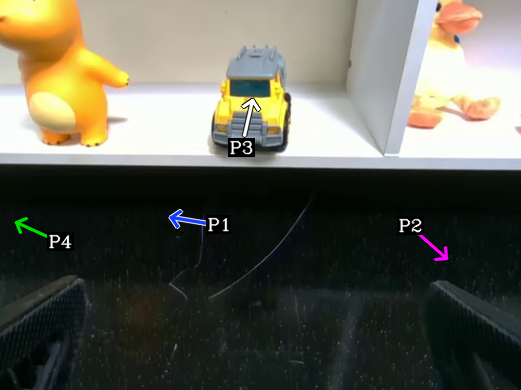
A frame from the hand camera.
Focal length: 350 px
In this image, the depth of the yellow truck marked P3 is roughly 265mm.
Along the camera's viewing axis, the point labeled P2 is 337mm out.
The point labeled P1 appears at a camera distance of 381mm.
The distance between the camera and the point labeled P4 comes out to 365mm.
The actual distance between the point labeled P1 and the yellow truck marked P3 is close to 176mm.
